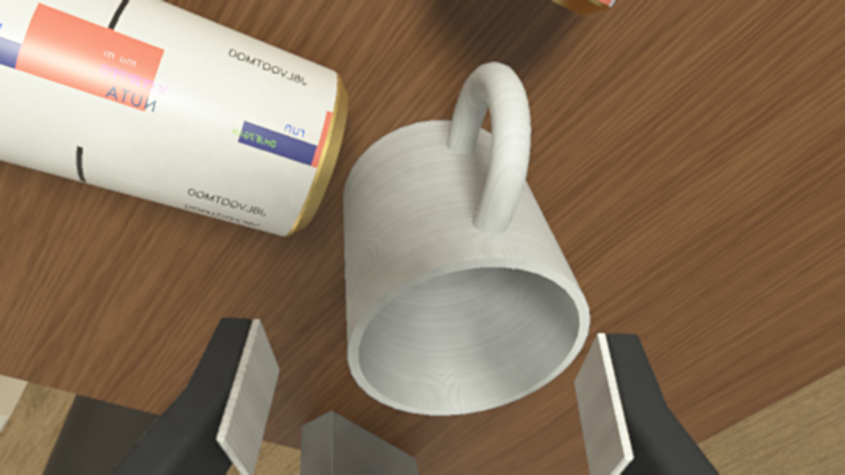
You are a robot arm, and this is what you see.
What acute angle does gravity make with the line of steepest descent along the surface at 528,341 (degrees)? 0
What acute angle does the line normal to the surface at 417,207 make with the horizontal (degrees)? 0
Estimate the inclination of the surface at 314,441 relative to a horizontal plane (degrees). 90
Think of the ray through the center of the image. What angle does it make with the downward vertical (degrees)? 41
